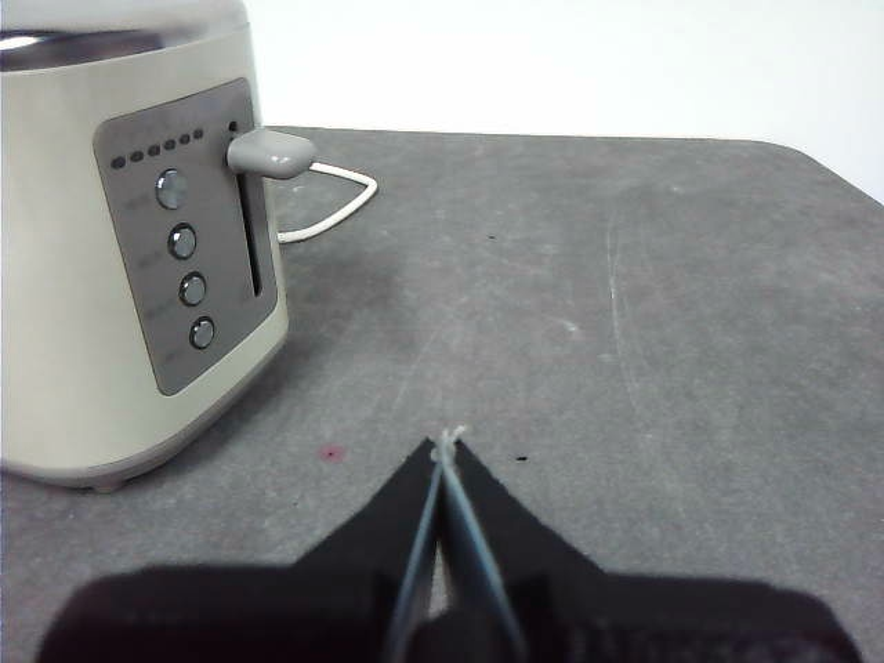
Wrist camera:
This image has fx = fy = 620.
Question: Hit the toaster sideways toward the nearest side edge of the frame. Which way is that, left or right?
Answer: left

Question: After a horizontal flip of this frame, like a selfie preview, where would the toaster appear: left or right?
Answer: right

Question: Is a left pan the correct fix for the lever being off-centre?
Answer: yes

